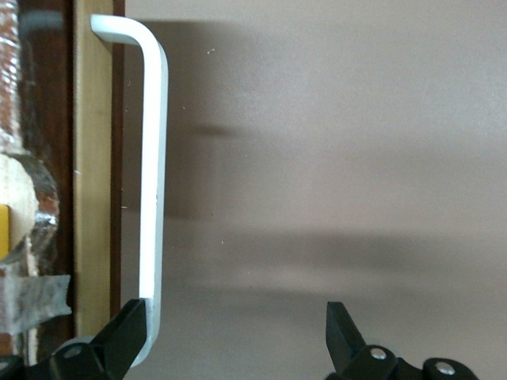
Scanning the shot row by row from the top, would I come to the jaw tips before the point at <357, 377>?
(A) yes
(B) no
A

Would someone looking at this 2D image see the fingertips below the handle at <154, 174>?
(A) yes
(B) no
A

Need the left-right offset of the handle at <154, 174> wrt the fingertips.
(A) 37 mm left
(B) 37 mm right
A

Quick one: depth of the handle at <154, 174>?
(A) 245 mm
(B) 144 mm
B

